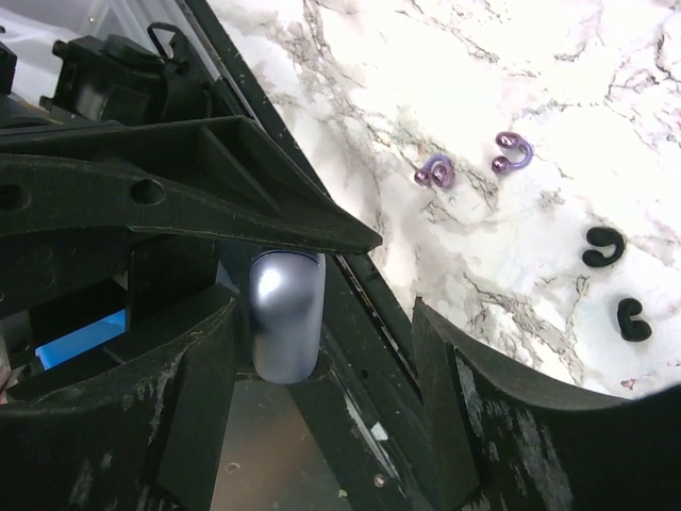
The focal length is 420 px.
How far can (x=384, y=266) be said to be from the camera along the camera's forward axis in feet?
1.18

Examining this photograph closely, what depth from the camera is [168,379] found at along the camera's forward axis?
0.09 metres

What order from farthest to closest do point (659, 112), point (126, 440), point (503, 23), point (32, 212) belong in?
point (503, 23) → point (659, 112) → point (32, 212) → point (126, 440)

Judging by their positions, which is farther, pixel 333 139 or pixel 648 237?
pixel 333 139

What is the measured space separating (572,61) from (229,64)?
33.7 centimetres

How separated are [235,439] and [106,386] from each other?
436 millimetres

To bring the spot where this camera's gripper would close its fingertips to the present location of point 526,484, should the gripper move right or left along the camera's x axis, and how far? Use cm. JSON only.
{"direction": "right", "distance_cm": 3.4}

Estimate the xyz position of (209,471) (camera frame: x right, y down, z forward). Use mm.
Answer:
(-36, 57, 111)

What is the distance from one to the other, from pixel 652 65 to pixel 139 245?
30.5 centimetres

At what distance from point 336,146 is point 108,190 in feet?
0.92

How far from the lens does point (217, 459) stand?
0.12 meters

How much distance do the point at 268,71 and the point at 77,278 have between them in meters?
0.33

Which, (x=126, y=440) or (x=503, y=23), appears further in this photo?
(x=503, y=23)

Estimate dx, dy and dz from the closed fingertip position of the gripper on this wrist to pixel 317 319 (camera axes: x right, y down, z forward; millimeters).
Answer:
(-4, 4, 9)

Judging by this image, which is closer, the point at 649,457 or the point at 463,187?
the point at 649,457

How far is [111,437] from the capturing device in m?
0.07

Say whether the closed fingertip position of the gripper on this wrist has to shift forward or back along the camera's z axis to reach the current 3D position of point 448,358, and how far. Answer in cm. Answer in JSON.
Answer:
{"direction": "back", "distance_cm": 4.8}

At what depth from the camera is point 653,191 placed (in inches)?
10.03

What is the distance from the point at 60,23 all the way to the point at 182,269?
1.971 ft

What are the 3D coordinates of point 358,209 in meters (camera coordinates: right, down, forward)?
(0.013, -0.043, 0.371)

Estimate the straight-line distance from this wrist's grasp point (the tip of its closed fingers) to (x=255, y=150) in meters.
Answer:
0.07

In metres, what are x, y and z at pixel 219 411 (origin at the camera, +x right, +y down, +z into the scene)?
(-0.036, 0.045, 0.121)

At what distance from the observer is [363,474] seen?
378 millimetres

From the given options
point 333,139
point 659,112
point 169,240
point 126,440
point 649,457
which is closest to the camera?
point 649,457

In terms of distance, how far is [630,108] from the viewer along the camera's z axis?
259mm

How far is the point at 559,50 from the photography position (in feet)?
0.91

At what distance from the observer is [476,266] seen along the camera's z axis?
317mm
